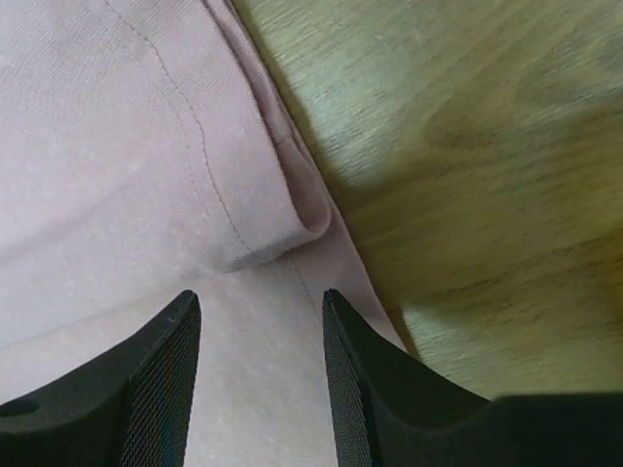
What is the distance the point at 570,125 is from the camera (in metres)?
0.123

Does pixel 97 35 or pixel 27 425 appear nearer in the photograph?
pixel 27 425

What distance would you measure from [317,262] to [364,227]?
0.059 feet

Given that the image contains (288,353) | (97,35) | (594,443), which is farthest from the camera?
(288,353)

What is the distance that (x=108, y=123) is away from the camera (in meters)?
0.160

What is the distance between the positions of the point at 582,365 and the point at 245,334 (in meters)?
0.095

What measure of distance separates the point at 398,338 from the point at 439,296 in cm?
1.7

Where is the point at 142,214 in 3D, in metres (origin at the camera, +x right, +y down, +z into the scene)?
(-0.052, -0.006, 0.166)

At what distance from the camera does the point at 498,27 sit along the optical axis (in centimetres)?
12.1

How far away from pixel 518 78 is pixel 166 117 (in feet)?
0.298

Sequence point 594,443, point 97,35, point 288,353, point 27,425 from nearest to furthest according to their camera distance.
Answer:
point 594,443 < point 27,425 < point 97,35 < point 288,353

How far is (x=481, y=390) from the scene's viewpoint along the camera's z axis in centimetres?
15.3

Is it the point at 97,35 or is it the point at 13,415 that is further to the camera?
the point at 97,35

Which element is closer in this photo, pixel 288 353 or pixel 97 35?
pixel 97 35

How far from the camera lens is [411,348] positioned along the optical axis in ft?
0.513

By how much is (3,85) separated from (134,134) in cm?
4.7

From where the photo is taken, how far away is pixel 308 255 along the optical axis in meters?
0.156

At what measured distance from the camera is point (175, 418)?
114 mm

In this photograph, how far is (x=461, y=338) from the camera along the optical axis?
0.492 ft

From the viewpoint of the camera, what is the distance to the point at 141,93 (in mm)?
152

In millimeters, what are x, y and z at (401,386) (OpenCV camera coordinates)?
(14, 23, 85)

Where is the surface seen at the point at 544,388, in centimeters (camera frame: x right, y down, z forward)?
(6.1, 4.1, 14.7)

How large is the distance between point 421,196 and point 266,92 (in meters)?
0.047
